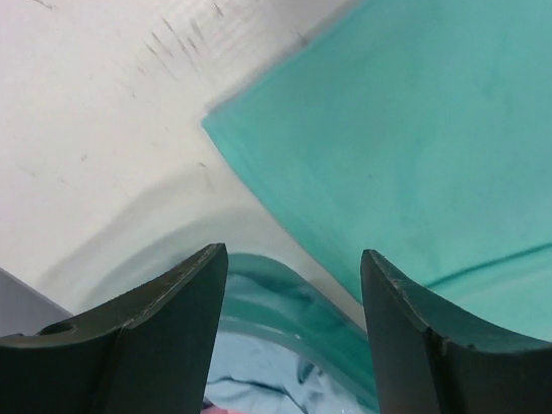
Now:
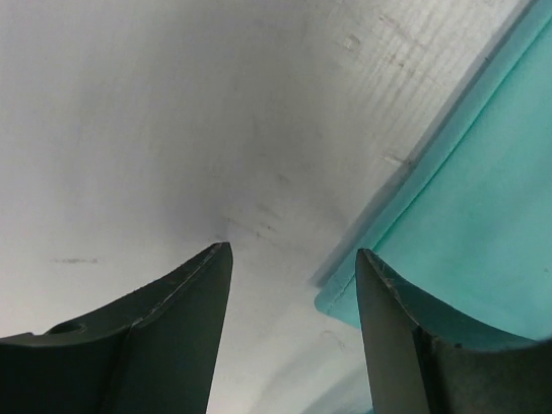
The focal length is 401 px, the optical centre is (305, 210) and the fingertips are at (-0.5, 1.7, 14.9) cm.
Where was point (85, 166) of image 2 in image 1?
out of view
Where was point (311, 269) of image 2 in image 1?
[210, 95]
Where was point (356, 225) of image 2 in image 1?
[254, 73]
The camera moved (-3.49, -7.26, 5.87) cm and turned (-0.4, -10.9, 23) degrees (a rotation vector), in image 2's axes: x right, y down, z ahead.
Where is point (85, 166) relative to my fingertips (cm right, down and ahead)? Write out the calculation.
Same point in image 1: out of view, so can't triangulate
Depth ≈ 13.8 cm
Right of the camera = (x - centre x) · depth / focal length = (85 - 305) · 13.8 / 401 = -7.6 cm
Down from the camera = (y - centre y) · depth / focal length = (166 - 210) · 13.8 / 401 = -1.5 cm
From the fingertips = (right, down, depth) - fingertips = (-7.6, -1.5, 13.8) - (-0.5, 1.7, 14.9) = (-7.1, -3.2, -1.1) cm
Between the fingers? no
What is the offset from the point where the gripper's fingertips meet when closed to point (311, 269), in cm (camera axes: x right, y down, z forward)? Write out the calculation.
Same point in image 1: (210, 95)
Lens distortion: small
With the camera's turn undone = (210, 95) rotated by (0.4, 10.9, -23) degrees = (250, 126)
Parallax in y = 126 - 269 = -143 px
Pixels from centre = 126 - 210 = -84 px
Depth = (focal length · move down - pixels from centre · move ahead) / parallax = (401 · (-7.26) - (-84) · 5.87) / (-143) = (-2911.26 - (-493.08)) / (-143) = -2418.18 / (-143) = 16.9 cm
Right of the camera = (x - centre x) · depth / focal length = (311 - 305) · 16.9 / 401 = 0.3 cm
Down from the camera = (y - centre y) · depth / focal length = (269 - 210) · 16.9 / 401 = 2.5 cm
From the fingertips = (right, down, depth) - fingertips = (0.3, 2.5, 16.9) - (-0.5, 1.7, 14.9) = (0.8, 0.8, 2.0) cm
Between the fingers? no
